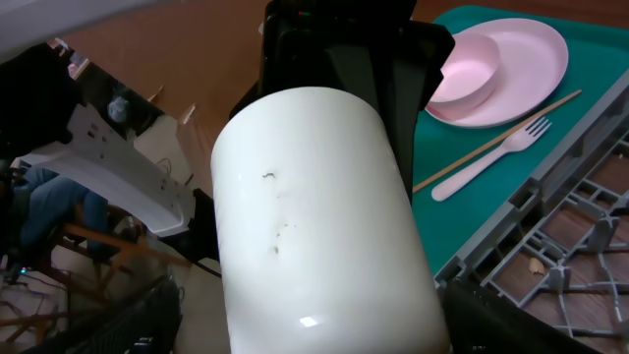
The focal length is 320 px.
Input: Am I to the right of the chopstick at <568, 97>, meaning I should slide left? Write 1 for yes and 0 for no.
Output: 0
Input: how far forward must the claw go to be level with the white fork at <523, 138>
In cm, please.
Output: 30.1 cm
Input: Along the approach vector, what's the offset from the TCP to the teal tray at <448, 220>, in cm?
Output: 26.8 cm
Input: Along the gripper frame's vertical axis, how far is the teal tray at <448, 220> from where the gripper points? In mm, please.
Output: down 146 mm
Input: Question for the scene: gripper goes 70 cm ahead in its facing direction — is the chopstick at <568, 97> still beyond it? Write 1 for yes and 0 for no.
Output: 0
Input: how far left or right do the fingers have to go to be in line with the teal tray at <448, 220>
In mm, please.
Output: right 170 mm
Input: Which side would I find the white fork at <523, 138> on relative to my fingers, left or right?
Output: right
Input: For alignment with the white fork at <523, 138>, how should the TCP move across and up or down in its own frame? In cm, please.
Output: right 25.7 cm; down 4.8 cm
